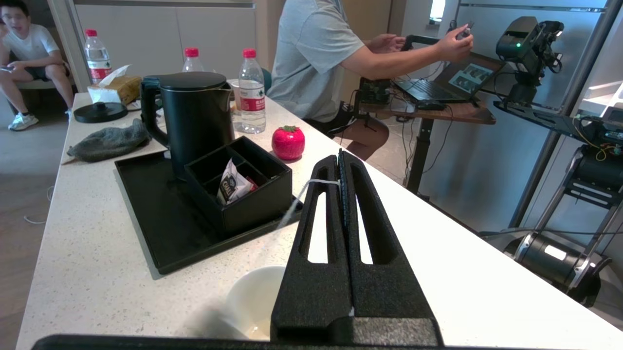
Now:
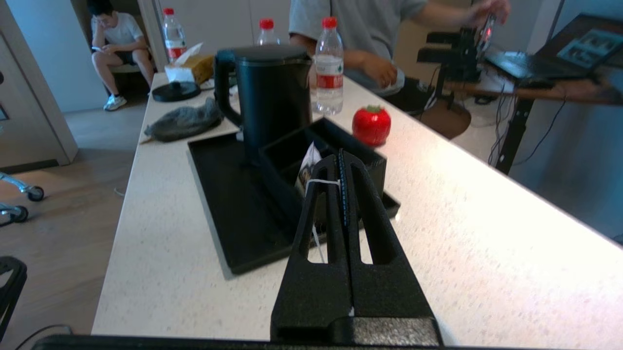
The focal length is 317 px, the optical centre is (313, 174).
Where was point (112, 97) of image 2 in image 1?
[19, 116]
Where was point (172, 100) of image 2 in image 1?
[96, 121]
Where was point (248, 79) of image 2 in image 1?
[173, 103]
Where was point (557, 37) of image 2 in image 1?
[448, 67]
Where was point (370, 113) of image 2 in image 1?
[286, 132]
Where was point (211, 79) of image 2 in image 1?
[138, 101]
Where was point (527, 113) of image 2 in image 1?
[429, 130]
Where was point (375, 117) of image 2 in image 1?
[290, 135]
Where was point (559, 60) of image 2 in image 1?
[451, 86]
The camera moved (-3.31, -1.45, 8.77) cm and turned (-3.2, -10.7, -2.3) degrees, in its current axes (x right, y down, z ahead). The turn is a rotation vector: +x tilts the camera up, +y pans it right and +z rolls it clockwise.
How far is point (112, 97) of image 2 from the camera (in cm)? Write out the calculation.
Same point in image 1: (19, 116)
Lens distortion: small
Corrected for the turn = (19, 116) rotated by (3.2, 10.7, 2.3) degrees = (114, 97)
Disparity in x = 114 − 112 = 2 px, too small to triangulate
Depth ≈ 343.7 cm
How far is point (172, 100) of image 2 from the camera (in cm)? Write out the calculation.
Same point in image 1: (96, 121)
Lens distortion: small
Corrected for the turn = (96, 121) rotated by (3.2, 10.7, 2.3) degrees = (174, 102)
Disparity in x = 174 − 172 = 2 px, too small to triangulate
Depth ≈ 90.0 cm
